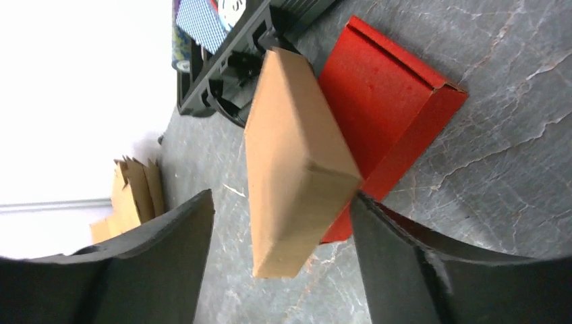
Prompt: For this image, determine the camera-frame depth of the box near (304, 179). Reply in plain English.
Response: Looks like 120mm.

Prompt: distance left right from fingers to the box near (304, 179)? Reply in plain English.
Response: 10mm right, roughly.

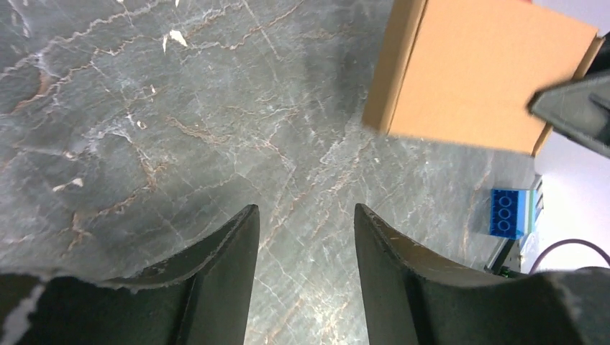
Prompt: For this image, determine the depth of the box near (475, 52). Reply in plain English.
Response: Looks like 168mm.

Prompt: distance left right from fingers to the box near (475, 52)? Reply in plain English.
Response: 93mm right, roughly.

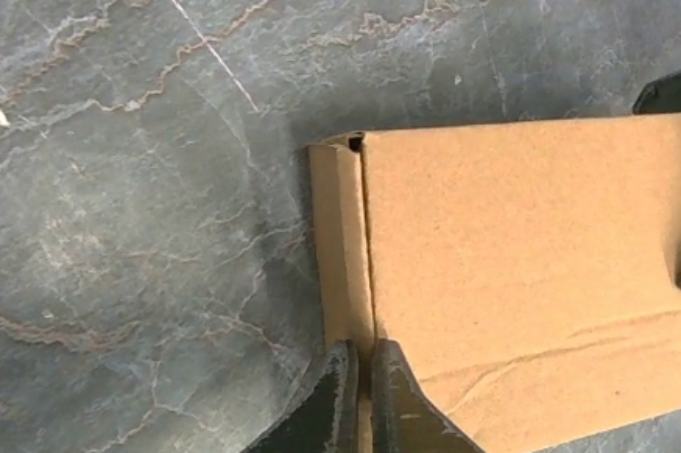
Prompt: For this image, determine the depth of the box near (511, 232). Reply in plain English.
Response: Looks like 158mm.

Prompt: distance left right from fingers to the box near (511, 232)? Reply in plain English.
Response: 35mm right, roughly.

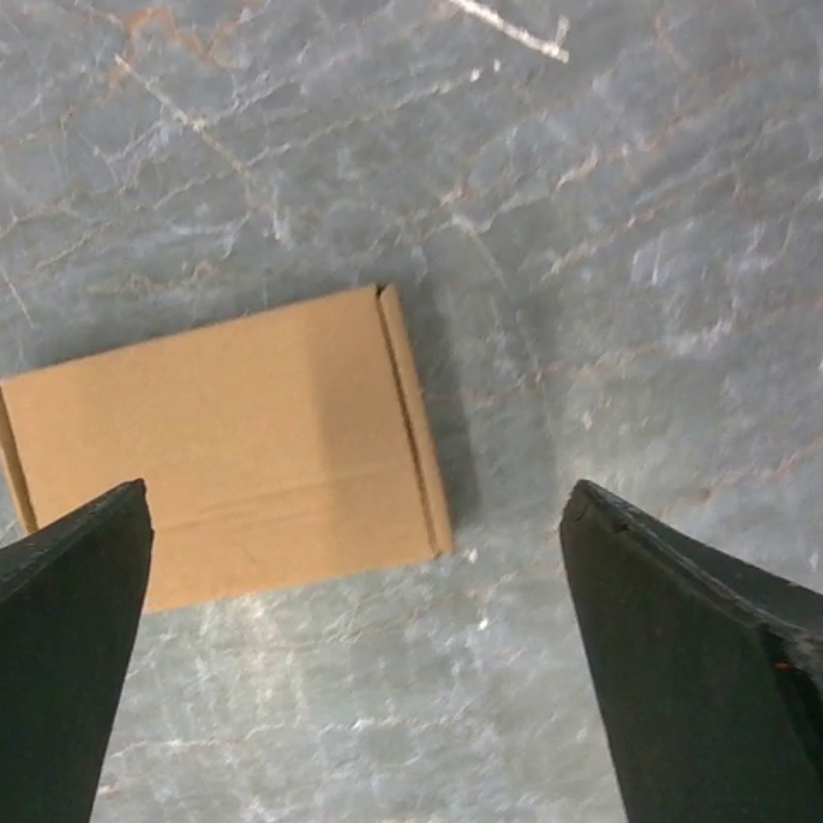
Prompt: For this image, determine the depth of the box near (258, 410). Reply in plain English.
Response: Looks like 220mm.

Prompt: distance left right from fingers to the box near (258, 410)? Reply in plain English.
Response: 30mm left, roughly.

